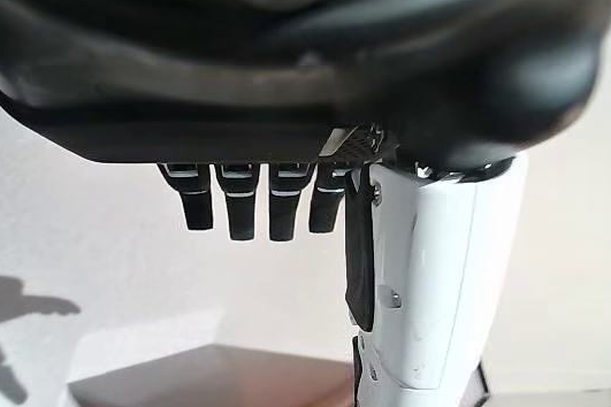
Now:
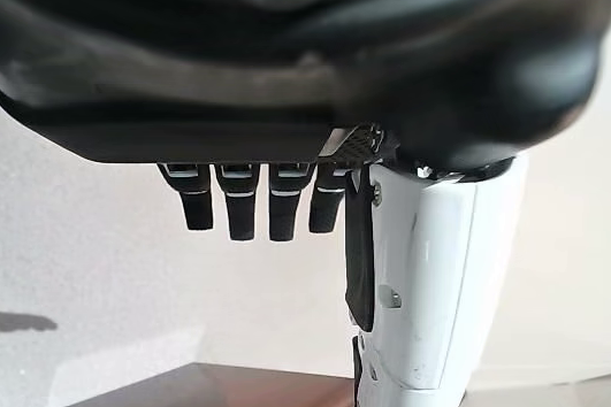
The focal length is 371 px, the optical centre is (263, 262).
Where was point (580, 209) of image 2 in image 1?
out of view
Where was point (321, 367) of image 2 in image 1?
[342, 356]
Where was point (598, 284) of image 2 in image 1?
out of view
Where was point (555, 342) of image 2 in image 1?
[591, 344]
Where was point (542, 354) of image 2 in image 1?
[577, 357]
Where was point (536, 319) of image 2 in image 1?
[573, 319]
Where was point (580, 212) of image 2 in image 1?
out of view
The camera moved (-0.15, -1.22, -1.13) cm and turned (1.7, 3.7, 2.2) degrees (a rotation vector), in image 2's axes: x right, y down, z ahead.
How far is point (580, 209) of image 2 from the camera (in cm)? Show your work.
Match in image 1: out of view, so can't triangulate
Depth by eye ≈ 142.8 cm
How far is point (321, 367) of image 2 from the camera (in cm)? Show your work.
Match in image 1: (342, 356)
Lens distortion: small
With the camera's turn undone = (342, 356) rotated by (-1.7, -3.7, -2.2) degrees = (322, 364)
Shift in y = 364 - 367 = -3 px, too small to triangulate
Depth by eye ≈ 99.0 cm
